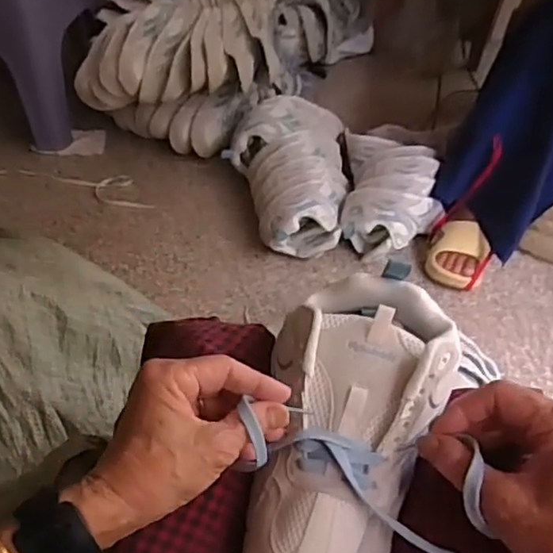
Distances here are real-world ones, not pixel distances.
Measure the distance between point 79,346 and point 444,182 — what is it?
30.96 inches

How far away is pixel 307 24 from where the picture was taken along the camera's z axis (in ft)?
5.777

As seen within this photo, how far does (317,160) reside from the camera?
4.155 ft

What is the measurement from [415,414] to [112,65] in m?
1.220

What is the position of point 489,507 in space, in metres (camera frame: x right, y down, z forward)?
(0.113, 0.127, 0.330)

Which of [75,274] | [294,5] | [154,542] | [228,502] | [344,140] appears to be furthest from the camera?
[294,5]

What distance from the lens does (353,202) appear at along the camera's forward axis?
124.6cm

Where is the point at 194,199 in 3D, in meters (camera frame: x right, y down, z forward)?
(-0.192, -0.160, 1.391)

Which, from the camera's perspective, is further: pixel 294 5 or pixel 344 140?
pixel 294 5

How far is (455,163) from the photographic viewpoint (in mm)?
1256

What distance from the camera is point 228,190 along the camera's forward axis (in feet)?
4.708

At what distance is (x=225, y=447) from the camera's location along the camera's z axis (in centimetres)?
32.6

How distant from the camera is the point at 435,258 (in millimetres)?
1241

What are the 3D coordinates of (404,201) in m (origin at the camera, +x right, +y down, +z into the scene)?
(0.220, -0.120, 1.212)

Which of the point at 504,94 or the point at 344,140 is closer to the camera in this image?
the point at 504,94

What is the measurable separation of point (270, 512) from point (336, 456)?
0.184 feet

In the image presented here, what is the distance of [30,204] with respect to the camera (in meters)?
1.352

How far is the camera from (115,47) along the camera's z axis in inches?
55.03

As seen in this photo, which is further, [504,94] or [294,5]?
[294,5]

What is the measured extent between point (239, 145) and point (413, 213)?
16.17 inches

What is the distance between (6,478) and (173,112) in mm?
1079

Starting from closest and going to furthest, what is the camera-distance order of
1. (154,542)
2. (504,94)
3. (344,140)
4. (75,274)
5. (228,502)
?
(154,542) < (228,502) < (75,274) < (504,94) < (344,140)

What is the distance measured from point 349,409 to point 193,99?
1246mm
